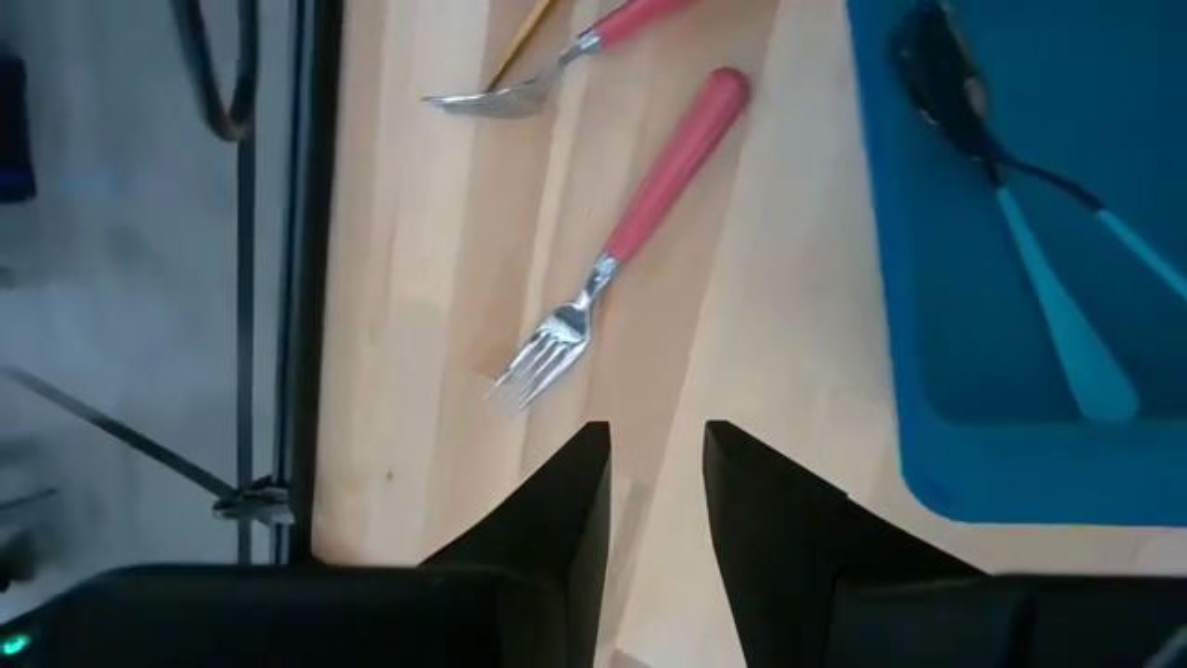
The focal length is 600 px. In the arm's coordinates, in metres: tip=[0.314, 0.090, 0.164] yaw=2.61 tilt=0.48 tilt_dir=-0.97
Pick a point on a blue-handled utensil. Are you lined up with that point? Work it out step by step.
Blue-handled utensil: at (1067, 316)
Going straight down, the gripper lands at: (792, 328)
Offset right in the picture ≈ 0.098 m
Offset up in the picture ≈ 0.010 m
Picture right, in the arm's axes = (cos(yaw), sin(yaw)) = (cos(2.61), sin(2.61)) = (-0.862, 0.507)
Picture up, in the arm's axes = (-sin(yaw), cos(yaw)) = (-0.507, -0.862)
Move = offset right × picture right + offset up × picture up = 0.098 × (-0.862, 0.507) + 0.010 × (-0.507, -0.862) = (-0.090, 0.041) m
Goal = tip + move = (0.314, 0.090) + (-0.090, 0.041) = (0.224, 0.131) m
Distance to move = √((-0.090)² + 0.041²) = 0.099 m
Lined up (within 0.02 m)? 0.099 ≥ 0.02, so no
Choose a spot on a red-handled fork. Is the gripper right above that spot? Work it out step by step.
Red-handled fork: at (640, 206)
Going straight down, the gripper lands at: (792, 328)
Offset right in the picture ≈ -0.068 m
Offset up in the picture ≈ 0.055 m
Picture right, in the arm's axes = (cos(yaw), sin(yaw)) = (cos(2.61), sin(2.61)) = (-0.862, 0.507)
Picture up, in the arm's axes = (-sin(yaw), cos(yaw)) = (-0.507, -0.862)
Move = offset right × picture right + offset up × picture up = -0.068 × (-0.862, 0.507) + 0.055 × (-0.507, -0.862) = (0.031, -0.082) m
Goal = tip + move = (0.314, 0.090) + (0.031, -0.082) = (0.345, 0.008) m
Distance to move = √(0.031² + (-0.082)²) = 0.088 m
Lined up (within 0.02 m)? 0.088 ≥ 0.02, so no
